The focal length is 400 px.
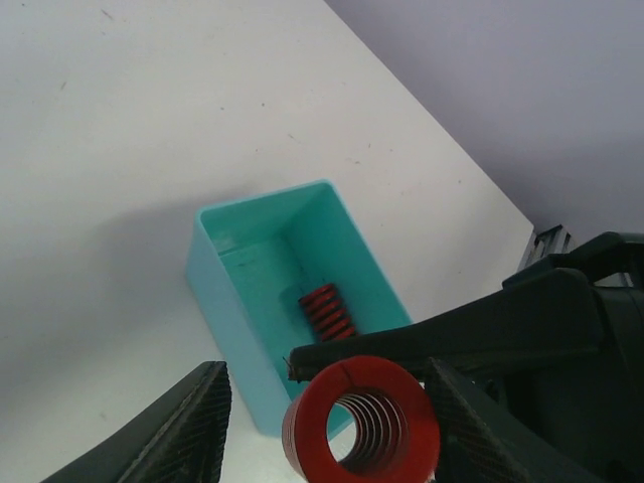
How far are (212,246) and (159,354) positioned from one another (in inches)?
3.34

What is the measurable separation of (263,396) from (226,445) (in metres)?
0.047

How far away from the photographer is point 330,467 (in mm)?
76

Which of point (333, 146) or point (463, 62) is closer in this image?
point (333, 146)

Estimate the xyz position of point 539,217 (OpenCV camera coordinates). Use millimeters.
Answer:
(334, -43, 596)

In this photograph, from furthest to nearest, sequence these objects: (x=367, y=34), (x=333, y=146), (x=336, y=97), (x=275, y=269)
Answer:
(x=367, y=34) → (x=336, y=97) → (x=333, y=146) → (x=275, y=269)

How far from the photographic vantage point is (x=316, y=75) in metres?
0.458

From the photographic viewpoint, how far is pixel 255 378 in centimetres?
22.5

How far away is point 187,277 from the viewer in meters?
0.272

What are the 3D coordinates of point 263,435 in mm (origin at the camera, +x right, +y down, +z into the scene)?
(-37, 122, 253)

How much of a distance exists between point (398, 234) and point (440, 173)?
141mm

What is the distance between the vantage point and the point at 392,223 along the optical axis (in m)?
0.409

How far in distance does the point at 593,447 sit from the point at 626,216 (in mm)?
571

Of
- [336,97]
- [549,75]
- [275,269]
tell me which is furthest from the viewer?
[549,75]

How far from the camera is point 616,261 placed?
107 mm

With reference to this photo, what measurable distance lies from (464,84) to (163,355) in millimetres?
519

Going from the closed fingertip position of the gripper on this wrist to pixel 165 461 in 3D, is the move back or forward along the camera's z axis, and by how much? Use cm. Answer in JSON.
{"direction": "back", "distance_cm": 3.4}

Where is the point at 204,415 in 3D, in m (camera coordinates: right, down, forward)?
(-0.023, 0.034, 0.078)

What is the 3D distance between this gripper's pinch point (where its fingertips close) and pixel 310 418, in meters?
0.016

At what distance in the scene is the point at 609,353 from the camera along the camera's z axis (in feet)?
0.297

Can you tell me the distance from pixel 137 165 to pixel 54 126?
5.8 centimetres

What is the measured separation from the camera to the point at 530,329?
0.315ft

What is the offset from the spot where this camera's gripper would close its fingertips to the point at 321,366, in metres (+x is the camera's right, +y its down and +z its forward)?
(0.000, -0.001, 0.013)

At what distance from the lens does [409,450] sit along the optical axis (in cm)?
7.8

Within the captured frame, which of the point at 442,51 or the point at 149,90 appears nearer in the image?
the point at 149,90

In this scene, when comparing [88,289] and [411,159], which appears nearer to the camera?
[88,289]

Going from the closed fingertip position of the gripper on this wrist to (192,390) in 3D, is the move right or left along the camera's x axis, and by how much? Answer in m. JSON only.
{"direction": "left", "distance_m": 0.025}
